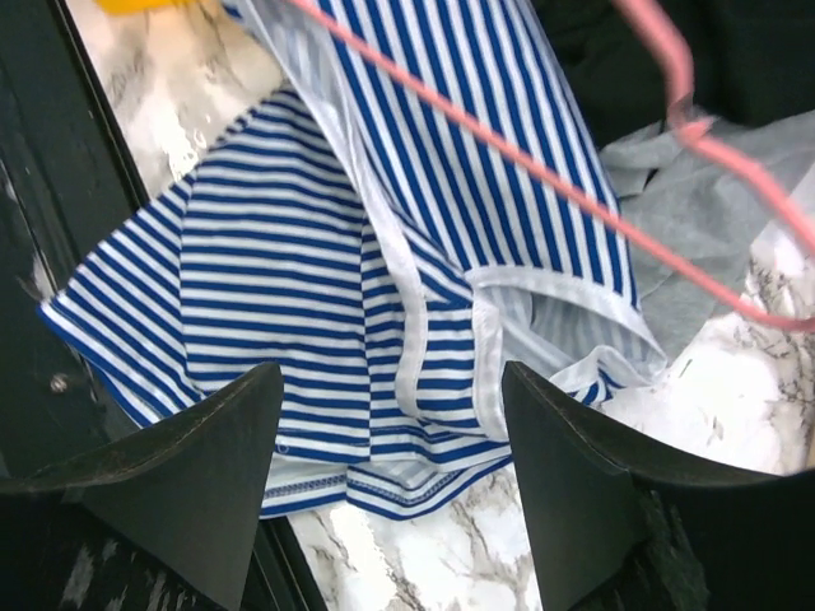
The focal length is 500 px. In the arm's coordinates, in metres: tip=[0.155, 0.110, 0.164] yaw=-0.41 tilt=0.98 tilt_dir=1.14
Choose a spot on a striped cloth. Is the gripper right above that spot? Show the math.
Striped cloth: pixel (349, 242)
Spot straight below the gripper: (393, 370)
Gap right in the image ~ -0.023 m
Gap up in the image ~ 0.068 m
Image right, in the arm's axes = (cos(yaw), sin(yaw)) = (cos(-0.41), sin(-0.41)) = (0.917, -0.399)
Image up, in the arm's axes = (-sin(yaw), cos(yaw)) = (0.399, 0.917)
Move = gap right * image right + gap up * image up = -0.023 * (0.917, -0.399) + 0.068 * (0.399, 0.917) = (0.006, 0.072) m
New position = tip + move = (0.155, 0.110) + (0.006, 0.072) = (0.161, 0.182) m
Length of the move = sqrt(0.006**2 + 0.072**2) = 0.072 m
Lined up (within 0.02 m)? 0.072 >= 0.02, so no
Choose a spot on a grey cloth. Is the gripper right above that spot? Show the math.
Grey cloth: pixel (689, 203)
Spot straight below the gripper: (393, 370)
Gap right in the image ~ 0.167 m
Gap up in the image ~ 0.091 m
Image right, in the arm's axes = (cos(yaw), sin(yaw)) = (cos(-0.41), sin(-0.41)) = (0.917, -0.399)
Image up, in the arm's axes = (-sin(yaw), cos(yaw)) = (0.399, 0.917)
Move = gap right * image right + gap up * image up = 0.167 * (0.917, -0.399) + 0.091 * (0.399, 0.917) = (0.189, 0.017) m
New position = tip + move = (0.155, 0.110) + (0.189, 0.017) = (0.344, 0.127) m
Length of the move = sqrt(0.189**2 + 0.017**2) = 0.190 m
Lined up (within 0.02 m)? 0.190 >= 0.02, so no
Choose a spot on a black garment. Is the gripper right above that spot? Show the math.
Black garment: pixel (751, 45)
Spot straight below the gripper: (393, 370)
Gap right in the image ~ 0.161 m
Gap up in the image ~ 0.143 m
Image right, in the arm's axes = (cos(yaw), sin(yaw)) = (cos(-0.41), sin(-0.41)) = (0.917, -0.399)
Image up, in the arm's axes = (-sin(yaw), cos(yaw)) = (0.399, 0.917)
Move = gap right * image right + gap up * image up = 0.161 * (0.917, -0.399) + 0.143 * (0.399, 0.917) = (0.205, 0.067) m
New position = tip + move = (0.155, 0.110) + (0.205, 0.067) = (0.360, 0.177) m
Length of the move = sqrt(0.205**2 + 0.067**2) = 0.216 m
Lined up (within 0.02 m)? 0.216 >= 0.02, so no
